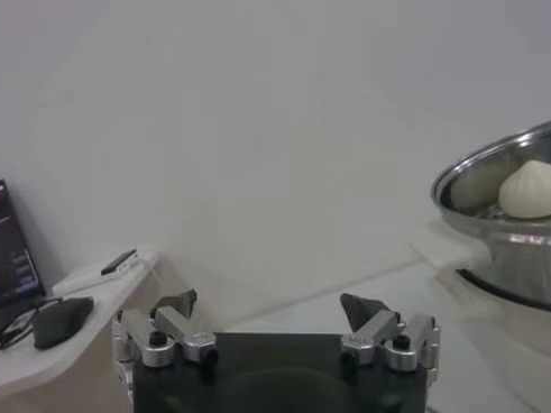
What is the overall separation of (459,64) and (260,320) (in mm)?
572

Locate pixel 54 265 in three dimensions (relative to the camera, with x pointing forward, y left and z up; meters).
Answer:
(0.758, 0.473, -0.126)

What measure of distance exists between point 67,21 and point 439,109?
67.2 centimetres

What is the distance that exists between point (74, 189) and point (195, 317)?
1.174ft

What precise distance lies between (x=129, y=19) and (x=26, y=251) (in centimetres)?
49.8

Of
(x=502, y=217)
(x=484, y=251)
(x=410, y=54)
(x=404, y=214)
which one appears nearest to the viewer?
(x=484, y=251)

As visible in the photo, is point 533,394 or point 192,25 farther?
point 192,25

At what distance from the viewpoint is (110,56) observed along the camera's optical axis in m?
0.65

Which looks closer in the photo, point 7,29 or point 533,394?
point 533,394

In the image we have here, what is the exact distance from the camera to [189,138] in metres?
0.68

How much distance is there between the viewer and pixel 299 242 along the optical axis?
0.71 m

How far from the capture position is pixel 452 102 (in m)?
0.63

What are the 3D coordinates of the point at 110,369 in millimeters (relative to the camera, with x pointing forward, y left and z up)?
(793, 367, -362)

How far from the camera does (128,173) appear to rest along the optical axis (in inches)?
27.61

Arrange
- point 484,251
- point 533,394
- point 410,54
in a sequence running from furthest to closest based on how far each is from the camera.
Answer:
point 410,54
point 533,394
point 484,251

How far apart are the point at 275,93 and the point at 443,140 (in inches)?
11.87

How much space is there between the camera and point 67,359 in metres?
0.43

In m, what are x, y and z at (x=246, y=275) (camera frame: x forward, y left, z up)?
(0.731, 0.059, -0.137)

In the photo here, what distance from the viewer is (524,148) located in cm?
45.4

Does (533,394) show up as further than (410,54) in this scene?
No

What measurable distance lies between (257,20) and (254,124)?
171 mm

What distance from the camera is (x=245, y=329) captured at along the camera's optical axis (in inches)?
28.19

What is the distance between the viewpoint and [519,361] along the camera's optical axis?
13.99 inches
